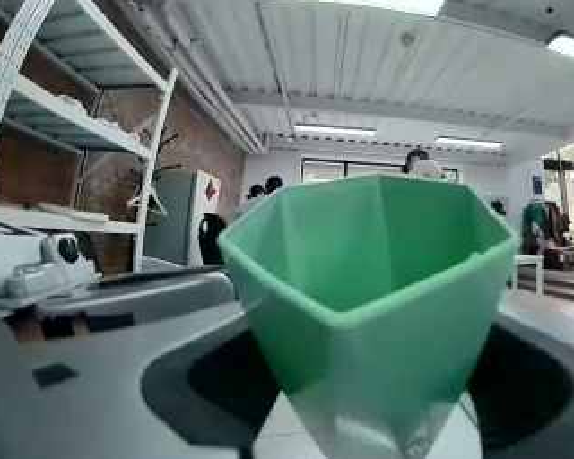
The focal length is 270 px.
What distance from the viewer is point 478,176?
4.578m

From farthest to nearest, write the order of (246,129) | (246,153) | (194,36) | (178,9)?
(246,153) > (246,129) > (194,36) > (178,9)

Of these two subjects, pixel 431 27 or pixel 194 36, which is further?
pixel 194 36

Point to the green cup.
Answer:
(365, 266)

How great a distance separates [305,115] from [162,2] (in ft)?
9.608

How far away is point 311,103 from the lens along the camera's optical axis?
3532mm

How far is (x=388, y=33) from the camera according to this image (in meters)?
1.960

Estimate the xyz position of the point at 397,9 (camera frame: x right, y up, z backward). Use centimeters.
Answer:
(64.9, 143.2, -129.1)

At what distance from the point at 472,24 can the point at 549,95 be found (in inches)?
86.93

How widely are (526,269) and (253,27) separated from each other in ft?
21.009

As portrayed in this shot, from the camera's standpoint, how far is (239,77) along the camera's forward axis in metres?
3.314

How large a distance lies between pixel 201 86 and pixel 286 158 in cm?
259.8

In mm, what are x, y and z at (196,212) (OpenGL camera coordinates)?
(-811, 135, -2504)

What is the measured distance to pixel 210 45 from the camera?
2.648 metres

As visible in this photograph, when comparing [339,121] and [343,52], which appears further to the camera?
[339,121]

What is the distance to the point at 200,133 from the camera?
3598 mm

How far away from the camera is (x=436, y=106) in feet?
10.505

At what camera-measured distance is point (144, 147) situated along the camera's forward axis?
5.173 ft
